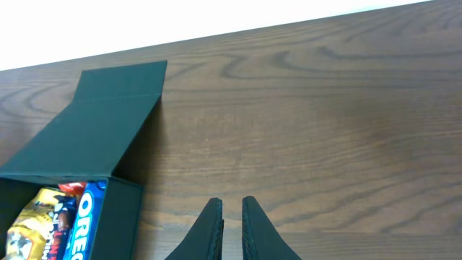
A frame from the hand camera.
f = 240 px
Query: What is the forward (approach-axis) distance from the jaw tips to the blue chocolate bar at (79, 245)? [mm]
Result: 120 millimetres
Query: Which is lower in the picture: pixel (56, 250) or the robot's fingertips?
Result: Pixel (56, 250)
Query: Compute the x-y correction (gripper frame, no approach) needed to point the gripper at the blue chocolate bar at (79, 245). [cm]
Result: Left 17.8 centimetres and down 16.9 centimetres
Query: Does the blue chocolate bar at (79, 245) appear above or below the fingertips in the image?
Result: Below
